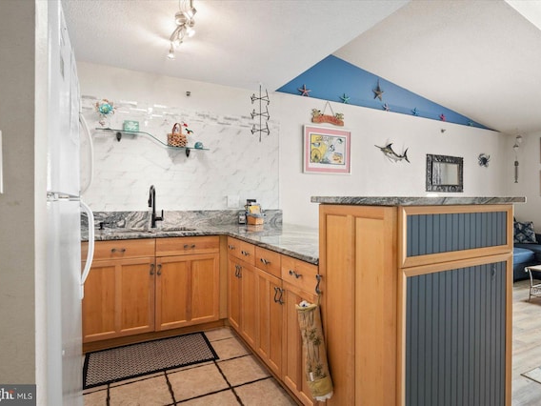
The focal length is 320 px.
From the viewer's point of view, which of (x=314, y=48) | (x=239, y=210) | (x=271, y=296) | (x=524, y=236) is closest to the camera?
(x=271, y=296)

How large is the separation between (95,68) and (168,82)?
659 mm

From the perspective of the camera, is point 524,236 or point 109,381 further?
point 524,236

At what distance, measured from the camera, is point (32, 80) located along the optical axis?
2.40 ft

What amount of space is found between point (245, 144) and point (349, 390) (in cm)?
280

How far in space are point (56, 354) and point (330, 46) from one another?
2786 mm

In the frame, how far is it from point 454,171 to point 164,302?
5035 millimetres

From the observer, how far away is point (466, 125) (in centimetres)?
555

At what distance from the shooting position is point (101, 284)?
8.39 feet

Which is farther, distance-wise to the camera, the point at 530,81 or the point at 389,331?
the point at 530,81

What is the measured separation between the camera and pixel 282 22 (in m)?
2.43

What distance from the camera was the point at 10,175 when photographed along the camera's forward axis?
0.71 metres

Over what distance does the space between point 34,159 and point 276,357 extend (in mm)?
1739

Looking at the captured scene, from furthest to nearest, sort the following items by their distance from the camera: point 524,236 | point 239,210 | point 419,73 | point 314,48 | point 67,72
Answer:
point 524,236 → point 419,73 → point 239,210 → point 314,48 → point 67,72

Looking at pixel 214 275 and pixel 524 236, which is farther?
pixel 524 236

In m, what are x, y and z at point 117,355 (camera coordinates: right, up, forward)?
(-1.21, -1.20, 2.55)

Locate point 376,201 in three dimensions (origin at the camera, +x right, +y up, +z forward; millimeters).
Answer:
(418, 6, 1251)

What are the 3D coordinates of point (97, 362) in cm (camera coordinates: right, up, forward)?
(-130, -120, 243)

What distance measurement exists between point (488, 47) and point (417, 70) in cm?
83

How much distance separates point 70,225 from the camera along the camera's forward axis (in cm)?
130

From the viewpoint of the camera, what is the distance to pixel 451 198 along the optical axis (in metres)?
1.32

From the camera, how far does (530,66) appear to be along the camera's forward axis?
3.95 meters

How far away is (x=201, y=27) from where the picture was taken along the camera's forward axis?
2.48 meters
